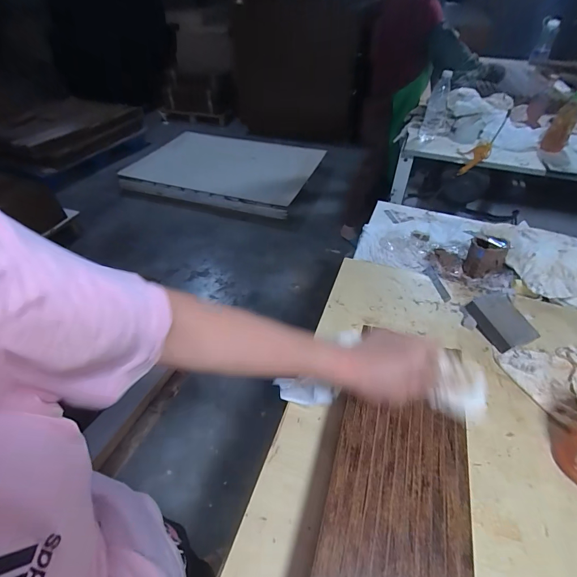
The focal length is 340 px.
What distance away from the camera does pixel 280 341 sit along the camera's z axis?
1.190 feet

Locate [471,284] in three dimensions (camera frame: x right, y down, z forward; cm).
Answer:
(36.9, -0.8, 68.0)

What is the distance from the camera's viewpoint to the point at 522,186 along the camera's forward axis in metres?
1.144

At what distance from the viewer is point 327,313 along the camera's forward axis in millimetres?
630

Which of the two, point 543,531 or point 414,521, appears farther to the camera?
point 543,531

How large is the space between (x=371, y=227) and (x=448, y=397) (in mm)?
525

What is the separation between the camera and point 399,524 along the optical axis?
317 mm

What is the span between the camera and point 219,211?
2.493m

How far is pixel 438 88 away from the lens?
1.162m

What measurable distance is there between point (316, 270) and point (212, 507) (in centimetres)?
141.0

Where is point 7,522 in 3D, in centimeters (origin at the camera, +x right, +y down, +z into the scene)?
(-13.5, 11.2, 16.0)

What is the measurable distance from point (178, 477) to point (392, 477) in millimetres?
1069

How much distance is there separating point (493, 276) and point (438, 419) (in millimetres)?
427

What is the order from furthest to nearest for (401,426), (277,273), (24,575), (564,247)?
(277,273) → (564,247) → (401,426) → (24,575)

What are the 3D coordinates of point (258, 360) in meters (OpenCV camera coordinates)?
(-0.032, 0.078, 0.358)

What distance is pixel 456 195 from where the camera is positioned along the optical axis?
1272 millimetres

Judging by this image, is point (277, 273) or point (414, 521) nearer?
point (414, 521)

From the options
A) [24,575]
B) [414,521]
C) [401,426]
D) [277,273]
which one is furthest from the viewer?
[277,273]

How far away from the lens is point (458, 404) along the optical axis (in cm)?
39.2

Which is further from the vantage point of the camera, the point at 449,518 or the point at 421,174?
the point at 421,174

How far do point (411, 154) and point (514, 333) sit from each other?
2.748 ft

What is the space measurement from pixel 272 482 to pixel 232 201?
2271 mm

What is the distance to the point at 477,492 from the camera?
40.9 centimetres
